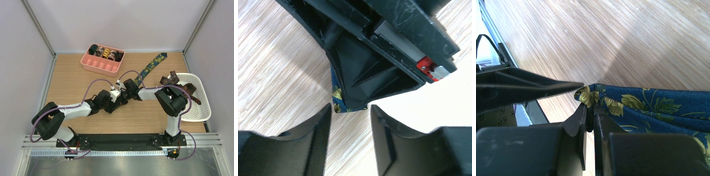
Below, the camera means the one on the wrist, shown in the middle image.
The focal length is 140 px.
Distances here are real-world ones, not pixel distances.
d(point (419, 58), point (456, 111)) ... 149 millimetres
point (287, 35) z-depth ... 152 millimetres
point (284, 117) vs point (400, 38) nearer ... point (400, 38)
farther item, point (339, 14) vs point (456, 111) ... point (456, 111)
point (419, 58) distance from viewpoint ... 74 millimetres
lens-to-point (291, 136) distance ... 70 millimetres
